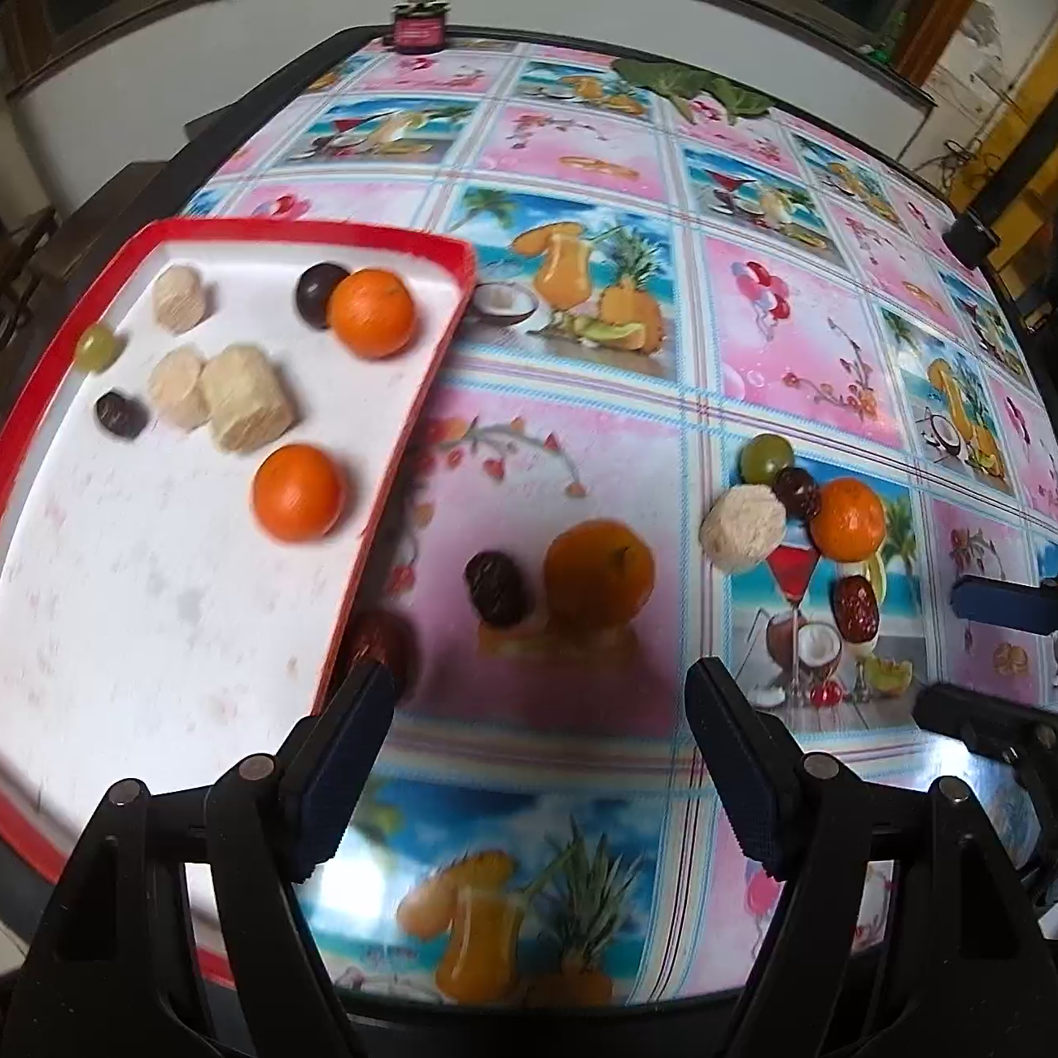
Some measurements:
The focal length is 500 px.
- Someone directly in front of the camera, looking back at it, wants to face the red-rimmed white plastic tray at pixel <122, 626>. Should they turn right or left?
- Right
- Which would be the incorrect pick if the instruction was 'take the one on the right in this view', the green grape at pixel <768, 453> or the dark wrinkled oval fruit at pixel <492, 578>?
- The dark wrinkled oval fruit
- Is more or less of the green grape at pixel <768, 453> found on the photo's right half than on its left half?
- More
